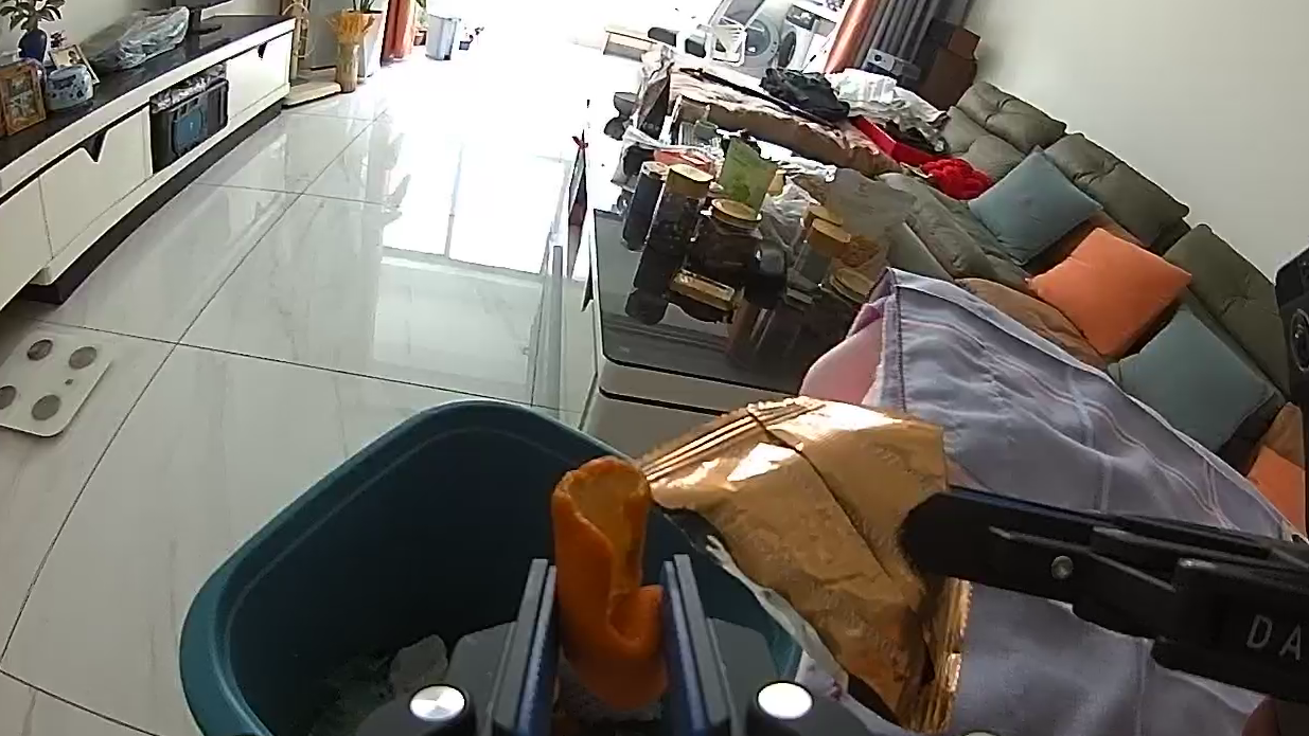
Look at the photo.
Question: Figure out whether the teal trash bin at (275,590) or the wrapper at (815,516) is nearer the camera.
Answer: the wrapper

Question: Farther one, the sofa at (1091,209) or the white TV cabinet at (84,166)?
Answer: the sofa

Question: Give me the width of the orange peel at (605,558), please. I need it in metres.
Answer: 0.016 metres

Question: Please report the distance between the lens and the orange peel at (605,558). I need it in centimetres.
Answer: 11.1 centimetres

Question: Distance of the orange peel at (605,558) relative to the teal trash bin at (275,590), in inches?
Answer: 6.6 inches

